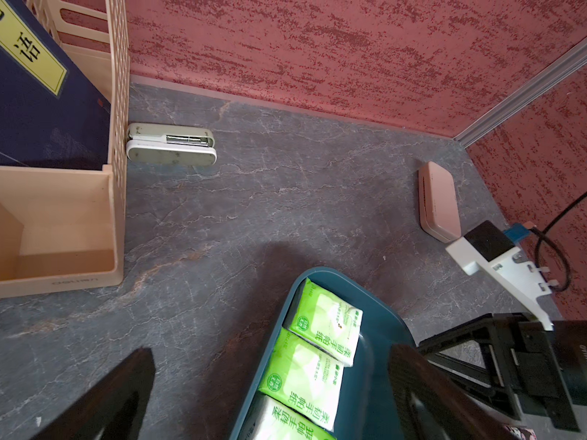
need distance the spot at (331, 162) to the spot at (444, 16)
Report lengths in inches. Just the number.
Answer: 11.4
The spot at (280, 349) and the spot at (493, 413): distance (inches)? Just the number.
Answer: 10.8
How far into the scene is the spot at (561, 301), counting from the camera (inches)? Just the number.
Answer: 25.0
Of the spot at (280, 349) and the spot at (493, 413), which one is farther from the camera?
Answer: spot at (493, 413)
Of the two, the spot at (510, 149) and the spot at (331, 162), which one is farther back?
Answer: spot at (510, 149)
